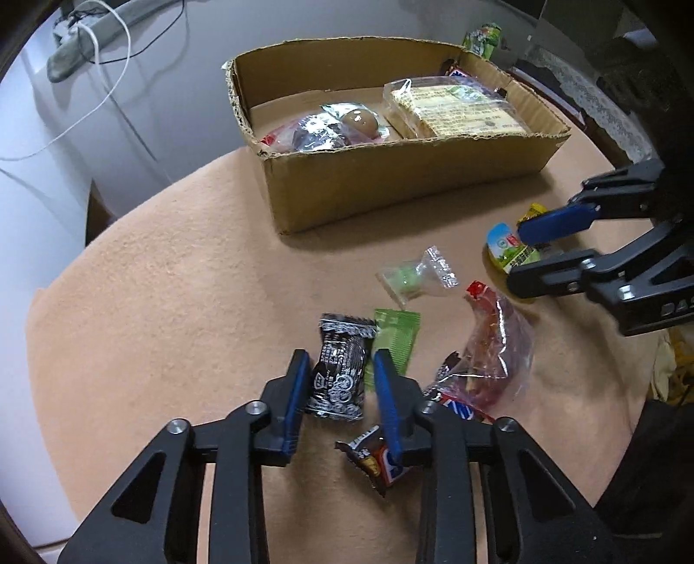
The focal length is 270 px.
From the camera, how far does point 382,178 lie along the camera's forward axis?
0.122 meters

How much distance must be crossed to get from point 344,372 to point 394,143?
10.1cm

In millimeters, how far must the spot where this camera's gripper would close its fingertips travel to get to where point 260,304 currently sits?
50

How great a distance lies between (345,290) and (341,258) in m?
0.019

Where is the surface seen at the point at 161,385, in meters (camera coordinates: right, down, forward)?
(-0.098, 0.053, 0.113)

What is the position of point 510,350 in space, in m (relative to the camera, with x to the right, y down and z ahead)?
(0.074, 0.027, 0.098)

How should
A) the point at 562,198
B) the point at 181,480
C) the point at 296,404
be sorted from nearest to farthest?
the point at 181,480
the point at 296,404
the point at 562,198

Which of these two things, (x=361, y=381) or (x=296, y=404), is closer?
(x=296, y=404)

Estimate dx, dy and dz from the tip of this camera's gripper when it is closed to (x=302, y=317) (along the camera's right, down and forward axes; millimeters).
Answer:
(-20, -20, 2)

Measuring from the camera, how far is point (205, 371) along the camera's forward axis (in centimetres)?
11.9

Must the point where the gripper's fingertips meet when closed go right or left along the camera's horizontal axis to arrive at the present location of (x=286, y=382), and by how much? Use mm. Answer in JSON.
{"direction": "left", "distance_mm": 20}

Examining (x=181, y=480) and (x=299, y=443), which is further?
(x=299, y=443)

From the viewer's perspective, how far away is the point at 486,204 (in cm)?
16.8

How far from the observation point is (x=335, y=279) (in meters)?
0.141

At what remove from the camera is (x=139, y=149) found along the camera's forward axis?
1.268 feet

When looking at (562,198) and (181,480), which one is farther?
(562,198)

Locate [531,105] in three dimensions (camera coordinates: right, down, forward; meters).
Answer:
(0.180, -0.174, 0.159)

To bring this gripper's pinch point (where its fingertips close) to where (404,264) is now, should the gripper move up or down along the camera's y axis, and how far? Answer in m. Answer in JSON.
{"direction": "up", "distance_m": 0.048}

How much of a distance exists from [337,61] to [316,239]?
184 mm

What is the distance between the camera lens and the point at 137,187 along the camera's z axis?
457 millimetres

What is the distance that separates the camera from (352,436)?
112 millimetres

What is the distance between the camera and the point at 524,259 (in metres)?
0.132

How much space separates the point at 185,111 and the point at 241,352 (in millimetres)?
550

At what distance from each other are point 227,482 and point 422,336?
0.111m

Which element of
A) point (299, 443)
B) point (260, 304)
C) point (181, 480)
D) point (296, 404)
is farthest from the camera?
point (260, 304)

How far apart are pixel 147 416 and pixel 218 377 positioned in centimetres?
5.5

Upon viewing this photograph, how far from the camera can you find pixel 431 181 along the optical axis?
14.1cm
